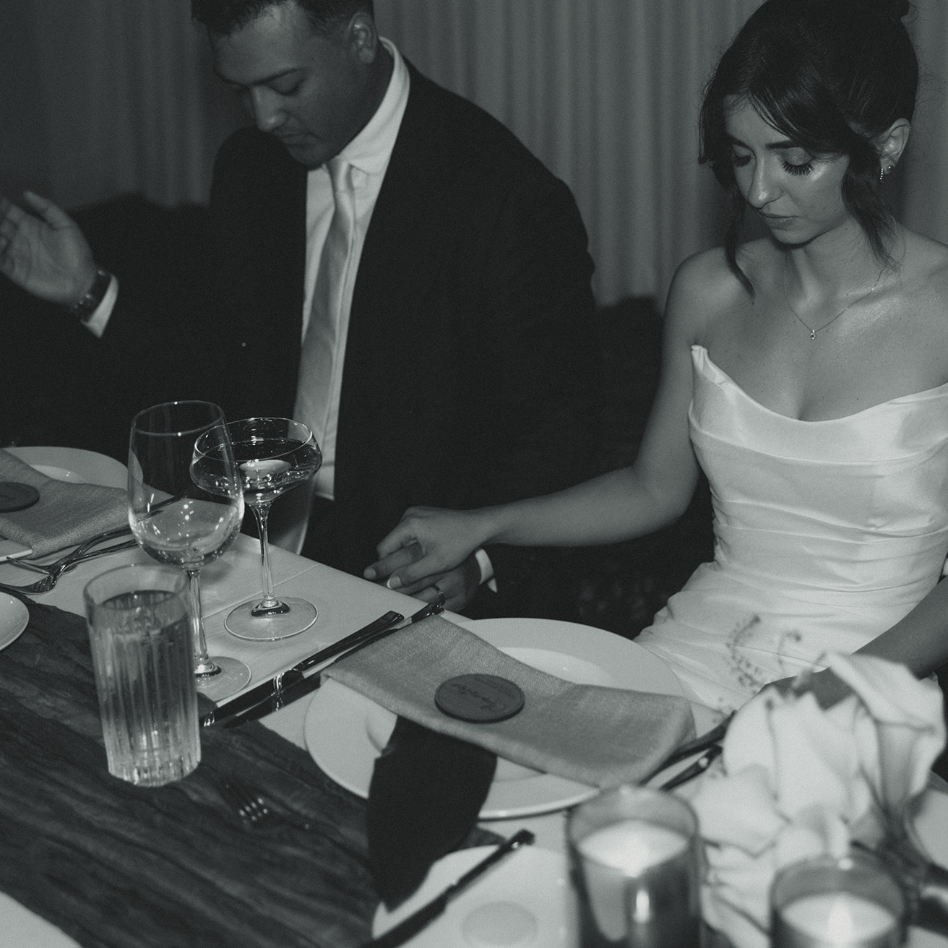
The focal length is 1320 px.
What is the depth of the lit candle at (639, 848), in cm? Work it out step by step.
Edges: (578, 848), (687, 841)
Real size across the view ≈ 6.5 cm
Size in the image = √((687 - 578)² + (848 - 841)²) = 109 px
Distance = focal length × real size / size in the image = 1320 × 6.5 / 109 = 78.7 cm
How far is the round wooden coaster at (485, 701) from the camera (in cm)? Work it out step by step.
Edges: (434, 697), (524, 697)
Real size across the view ≈ 8.3 cm
Size in the image = 524 - 434 = 90 px
Distance = focal length × real size / size in the image = 1320 × 8.3 / 90 = 121.7 cm
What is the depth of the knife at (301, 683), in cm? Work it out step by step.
Edges: (221, 723), (434, 604)
Real size across the view ≈ 23.6 cm
Size in the image = √((434 - 221)² + (723 - 604)²) = 244 px
Distance = focal length × real size / size in the image = 1320 × 23.6 / 244 = 127.7 cm
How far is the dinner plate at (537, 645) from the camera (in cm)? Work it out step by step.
Edges: (312, 701), (683, 701)
Real size across the view ≈ 34.4 cm
Size in the image = 683 - 312 = 371 px
Distance = focal length × real size / size in the image = 1320 × 34.4 / 371 = 122.4 cm
